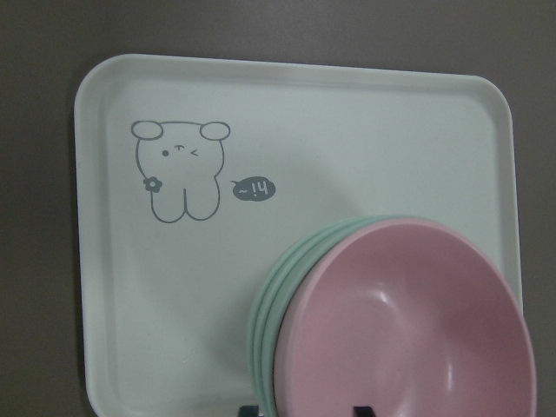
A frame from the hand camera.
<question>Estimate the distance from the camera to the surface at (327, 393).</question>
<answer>22.6 cm</answer>
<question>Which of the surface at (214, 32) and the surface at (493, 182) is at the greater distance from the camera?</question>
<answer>the surface at (493, 182)</answer>
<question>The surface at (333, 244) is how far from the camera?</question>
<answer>19.0 cm</answer>
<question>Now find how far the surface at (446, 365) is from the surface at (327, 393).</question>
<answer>7.4 cm</answer>
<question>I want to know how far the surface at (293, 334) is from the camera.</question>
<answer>17.7 cm</answer>
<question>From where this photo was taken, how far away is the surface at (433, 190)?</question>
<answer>30.3 cm</answer>
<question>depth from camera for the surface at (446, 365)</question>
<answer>24.0 cm</answer>
